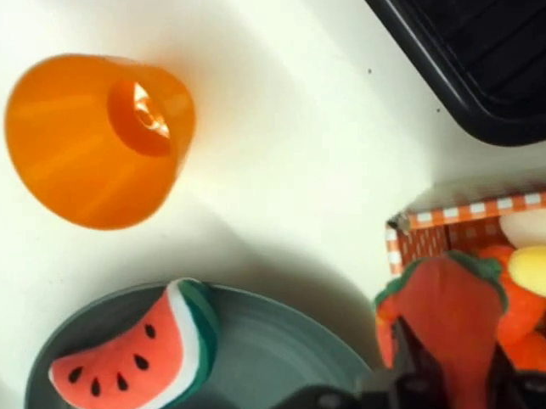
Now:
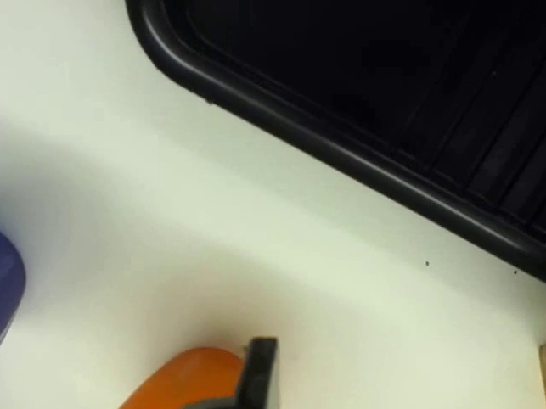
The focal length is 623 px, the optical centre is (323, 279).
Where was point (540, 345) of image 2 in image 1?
[434, 183]
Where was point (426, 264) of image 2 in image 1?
[369, 70]
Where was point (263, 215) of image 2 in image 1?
out of view
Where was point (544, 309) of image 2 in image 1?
[449, 152]
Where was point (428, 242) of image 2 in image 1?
[377, 51]
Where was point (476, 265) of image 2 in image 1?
[409, 89]
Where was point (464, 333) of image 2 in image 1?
[377, 146]
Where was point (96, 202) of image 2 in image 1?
out of view
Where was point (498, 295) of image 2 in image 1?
[417, 124]
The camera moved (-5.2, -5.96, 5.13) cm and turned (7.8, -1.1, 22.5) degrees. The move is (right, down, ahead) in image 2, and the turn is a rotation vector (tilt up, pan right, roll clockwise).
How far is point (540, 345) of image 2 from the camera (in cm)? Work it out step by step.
Same point in image 1: (434, 183)
Lens distortion: small
Corrected for the turn = (434, 183) rotated by (-7.8, 1.1, -22.5) degrees = (416, 229)
Shift in x = 416 − 540 = -124 px
Pixels from centre = 416 − 323 = 93 px
Depth = (focal length × move right − pixels from centre × move ahead) ÷ shift = (623 × (-5.2) − 93 × 5.13) ÷ (-124) = (-3239.6 − 477.09) ÷ (-124) = -3716.69 ÷ (-124) = 30.0 cm
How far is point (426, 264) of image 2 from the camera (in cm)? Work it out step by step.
Same point in image 1: (369, 70)
Lens distortion: small
Corrected for the turn = (369, 70) rotated by (-7.8, 1.1, -22.5) degrees = (314, 155)
Shift in x = 314 − 426 = -112 px
Pixels from centre = 314 − 323 = -9 px
Depth = (focal length × move right − pixels from centre × move ahead) ÷ shift = (623 × (-5.2) − (-9) × 5.13) ÷ (-112) = (-3239.6 − (-46.17)) ÷ (-112) = -3193.43 ÷ (-112) = 28.5 cm
